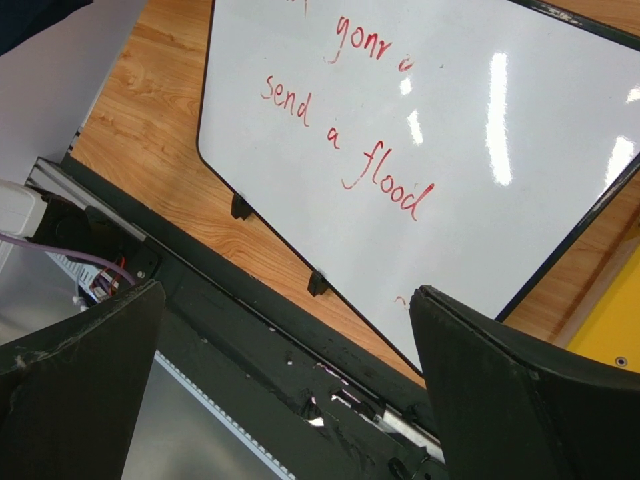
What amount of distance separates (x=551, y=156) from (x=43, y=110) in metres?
0.828

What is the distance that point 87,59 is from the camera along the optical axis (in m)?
0.773

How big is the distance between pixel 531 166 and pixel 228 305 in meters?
0.381

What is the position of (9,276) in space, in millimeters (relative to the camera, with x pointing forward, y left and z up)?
(754, 582, -68)

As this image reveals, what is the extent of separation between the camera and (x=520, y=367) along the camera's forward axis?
0.262ft

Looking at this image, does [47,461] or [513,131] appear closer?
[47,461]

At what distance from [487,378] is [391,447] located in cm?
38.1

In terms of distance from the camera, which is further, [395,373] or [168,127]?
[168,127]

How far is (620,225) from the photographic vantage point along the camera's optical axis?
0.391 metres

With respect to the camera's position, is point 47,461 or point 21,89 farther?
point 21,89

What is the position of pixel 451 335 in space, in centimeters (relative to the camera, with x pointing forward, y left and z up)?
(11.2, -3.3, -2.4)

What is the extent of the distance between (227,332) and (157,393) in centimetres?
13.6

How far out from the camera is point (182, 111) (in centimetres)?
64.7

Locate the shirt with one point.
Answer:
[15, 20]

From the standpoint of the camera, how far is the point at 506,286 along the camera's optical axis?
1.061 ft

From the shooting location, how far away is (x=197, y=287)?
1.857ft

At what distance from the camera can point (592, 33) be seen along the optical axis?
0.245 metres

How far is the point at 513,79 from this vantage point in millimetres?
279
